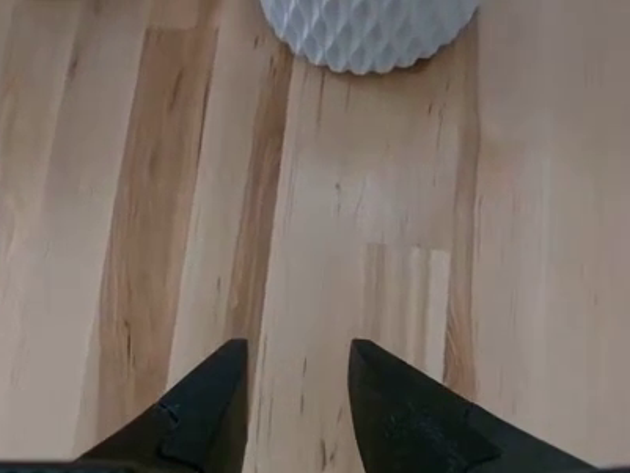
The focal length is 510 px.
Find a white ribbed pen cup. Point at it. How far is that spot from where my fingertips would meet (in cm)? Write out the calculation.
Where the fingertips would meet: pixel (306, 363), depth ≈ 11.0 cm
White ribbed pen cup: pixel (362, 29), depth ≈ 22.7 cm
Ahead = object depth - fingertip depth = 22.7 - 11.0 = 11.7 cm
Right of the fingertips ≈ 3.6 cm
Down from the fingertips ≈ -12.9 cm
Distance = sqrt(ahead^2 + right^2 + down^2) = sqrt(11.7^2 + 3.6^2 + (-12.9)^2) = 17.8 cm
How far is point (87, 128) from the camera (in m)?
0.29
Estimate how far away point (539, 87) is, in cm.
25.4
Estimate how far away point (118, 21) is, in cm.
29.7
